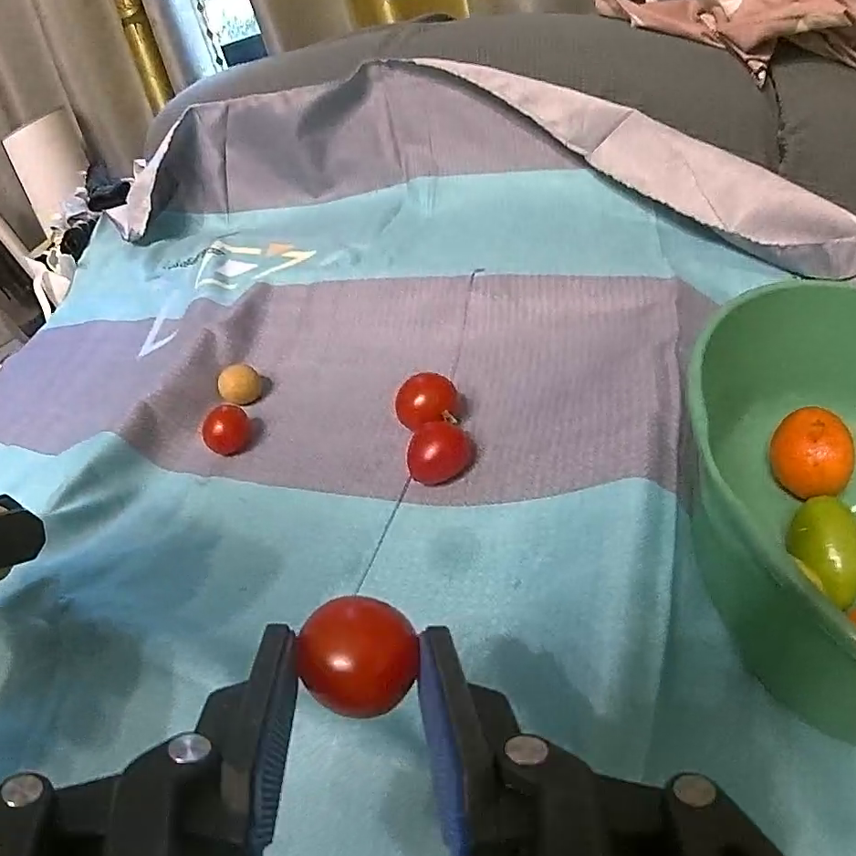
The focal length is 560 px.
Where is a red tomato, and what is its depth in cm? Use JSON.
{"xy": [357, 657], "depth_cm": 11.1}
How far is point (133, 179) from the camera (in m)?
0.666
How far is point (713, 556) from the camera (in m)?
0.153
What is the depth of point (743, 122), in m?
0.340
